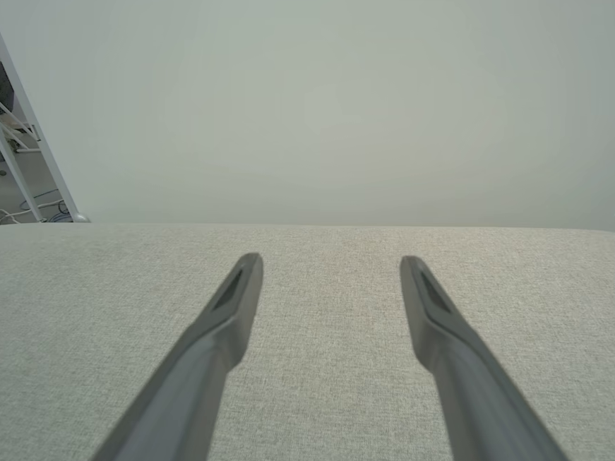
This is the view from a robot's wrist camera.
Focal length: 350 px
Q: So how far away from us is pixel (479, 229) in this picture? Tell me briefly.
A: From the lens, pixel (479, 229) is about 0.439 m away.
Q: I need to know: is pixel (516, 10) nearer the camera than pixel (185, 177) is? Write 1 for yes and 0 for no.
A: 1
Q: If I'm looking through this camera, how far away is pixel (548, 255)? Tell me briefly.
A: Looking through the camera, pixel (548, 255) is about 0.370 m away.
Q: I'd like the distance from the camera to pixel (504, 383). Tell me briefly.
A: Relative to the camera, pixel (504, 383) sits at a depth of 0.064 m.
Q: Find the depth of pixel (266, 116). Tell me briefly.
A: The distance from the camera to pixel (266, 116) is 0.627 m.
